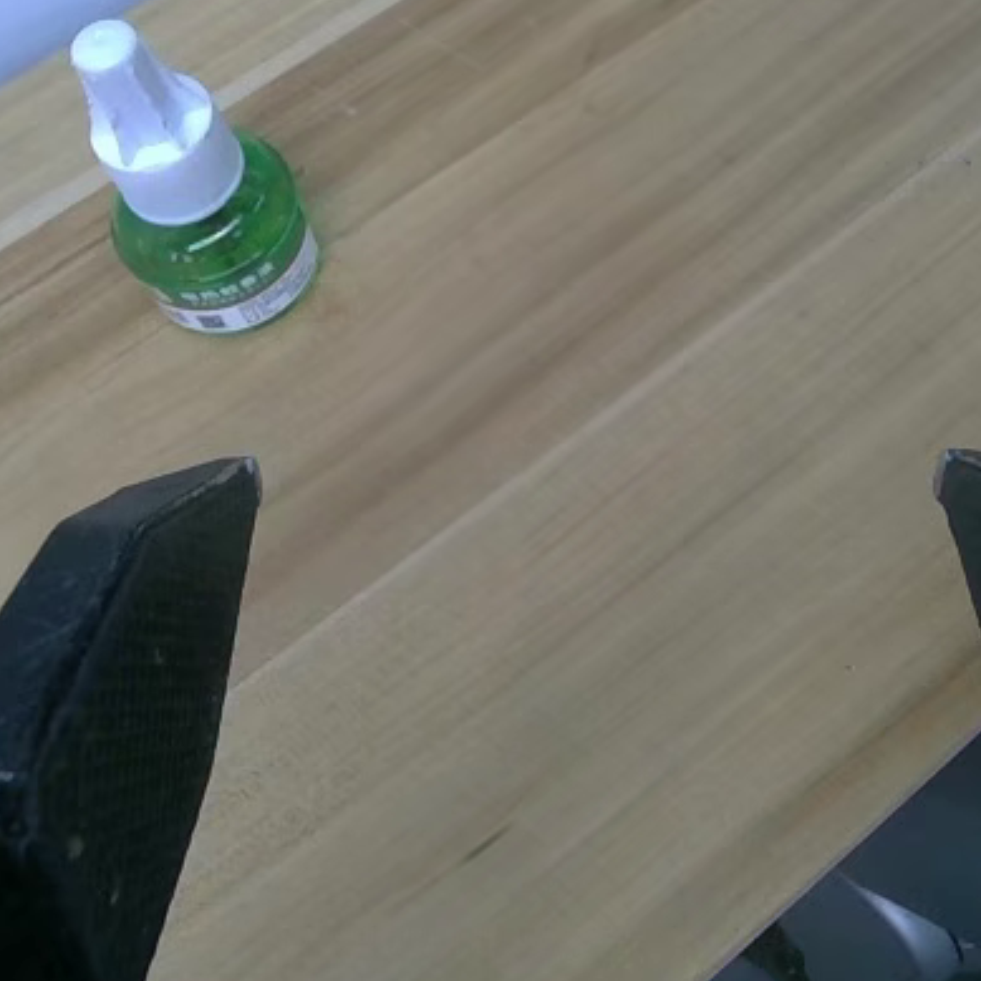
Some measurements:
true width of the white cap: 1.0 inches
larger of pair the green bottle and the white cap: the green bottle
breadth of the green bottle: 1.4 inches
